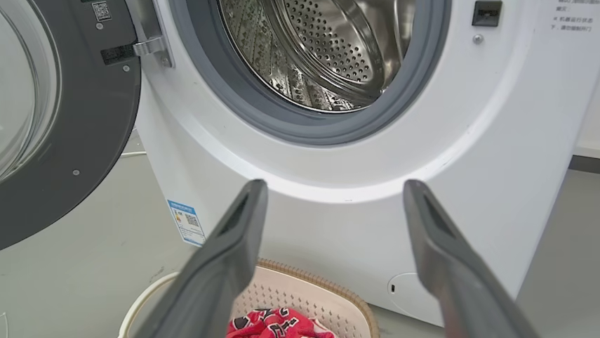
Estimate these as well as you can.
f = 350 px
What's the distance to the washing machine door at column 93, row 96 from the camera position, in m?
Close to 0.455 m.
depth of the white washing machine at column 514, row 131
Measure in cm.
That's 31.9 cm.
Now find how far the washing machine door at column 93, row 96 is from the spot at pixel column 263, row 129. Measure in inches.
Just about 8.5 in.
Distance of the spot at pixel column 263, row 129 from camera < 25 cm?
No.
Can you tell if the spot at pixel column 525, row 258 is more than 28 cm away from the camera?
Yes.
